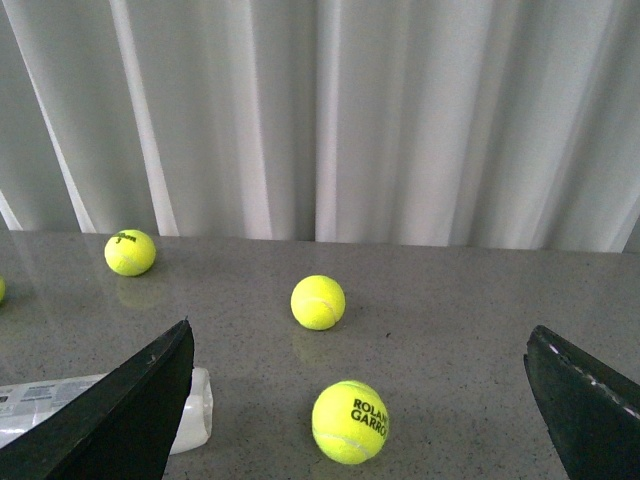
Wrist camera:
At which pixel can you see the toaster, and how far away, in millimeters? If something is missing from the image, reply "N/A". N/A
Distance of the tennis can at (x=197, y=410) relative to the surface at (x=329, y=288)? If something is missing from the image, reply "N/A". around 216 mm
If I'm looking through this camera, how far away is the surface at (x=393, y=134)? around 636 mm
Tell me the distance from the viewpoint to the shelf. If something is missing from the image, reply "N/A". N/A
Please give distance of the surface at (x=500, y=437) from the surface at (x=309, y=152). around 482 mm
